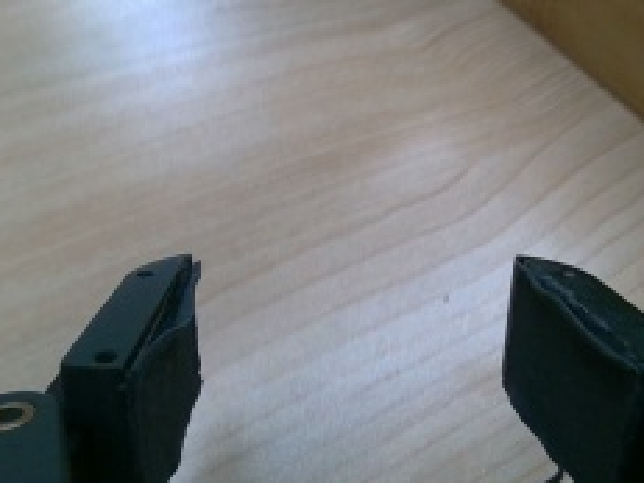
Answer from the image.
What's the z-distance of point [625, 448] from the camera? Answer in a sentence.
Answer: It's roughly 7.1 centimetres from the lens.
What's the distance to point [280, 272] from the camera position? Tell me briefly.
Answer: Approximately 14.9 centimetres.
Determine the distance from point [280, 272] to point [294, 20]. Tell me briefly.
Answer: Best guess: 9.7 centimetres.
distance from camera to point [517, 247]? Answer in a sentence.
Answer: Point [517, 247] sits about 15.6 centimetres away.
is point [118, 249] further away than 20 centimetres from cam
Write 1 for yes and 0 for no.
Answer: 0
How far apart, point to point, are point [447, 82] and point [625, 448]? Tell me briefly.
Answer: 13.9 centimetres
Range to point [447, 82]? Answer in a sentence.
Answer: That's 18.9 centimetres.
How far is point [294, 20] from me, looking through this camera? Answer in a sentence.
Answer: The camera is 20.3 centimetres from point [294, 20].
